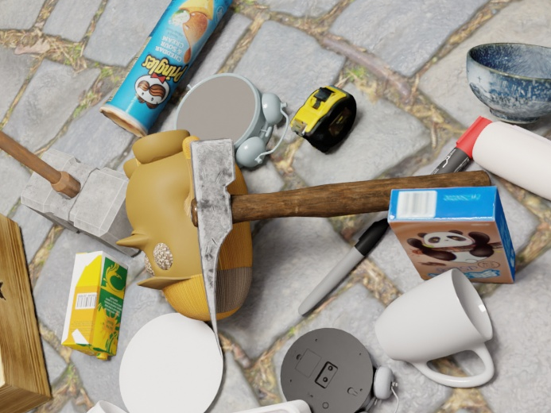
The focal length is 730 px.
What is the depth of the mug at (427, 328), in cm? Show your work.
Edge pixels: (374, 328), (492, 328)
True size ≈ 11.2 cm
Apparent size = 492 - 374 = 118 px
Depth = focal length * true size / apparent size = 730 * 11.2 / 118 = 69.3 cm
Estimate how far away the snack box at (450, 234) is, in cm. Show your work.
Edge pixels: (389, 226), (507, 226)
True size ≈ 10.8 cm
Apparent size = 507 - 389 = 118 px
Depth = focal length * true size / apparent size = 730 * 10.8 / 118 = 66.8 cm
